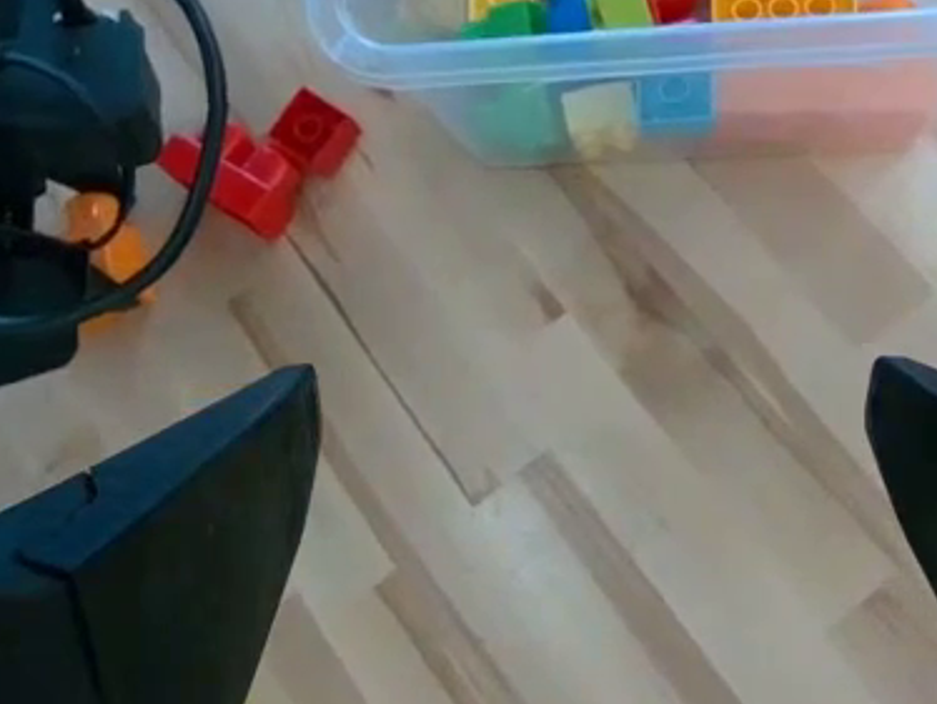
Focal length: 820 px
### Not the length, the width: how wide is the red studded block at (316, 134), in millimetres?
roughly 39 mm

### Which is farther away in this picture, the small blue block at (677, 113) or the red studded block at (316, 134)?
the red studded block

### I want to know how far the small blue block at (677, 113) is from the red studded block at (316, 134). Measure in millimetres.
roughly 182 mm

